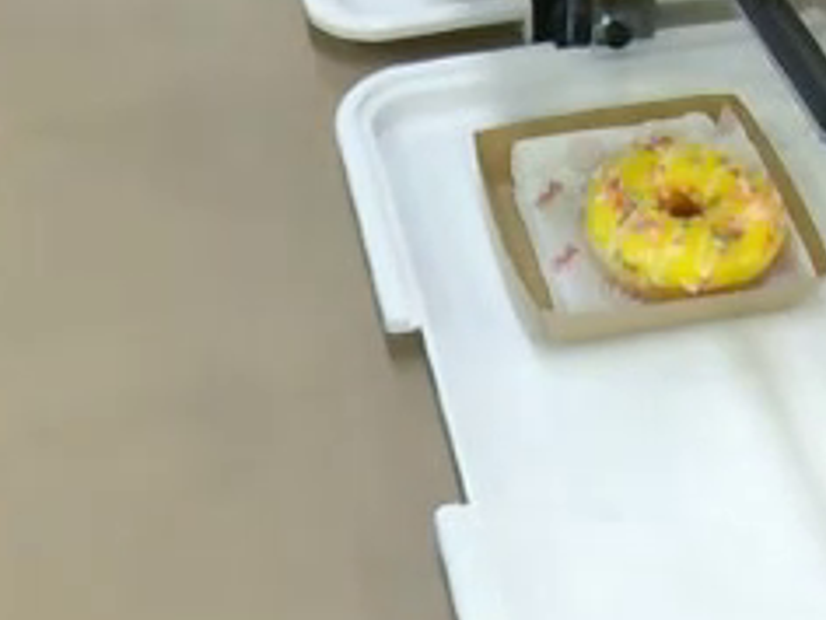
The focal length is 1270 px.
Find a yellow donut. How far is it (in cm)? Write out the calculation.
Location: (680, 222)
Opposite edges: (586, 218), (785, 218)
Size in the image = 785 − 586 = 199 px
Real size ≈ 9.5 cm
Distance from the camera = focal length × real size / size in the image = 1270 × 9.5 / 199 = 60.6 cm
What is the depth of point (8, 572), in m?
0.539
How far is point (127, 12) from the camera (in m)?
0.775
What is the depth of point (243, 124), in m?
0.694
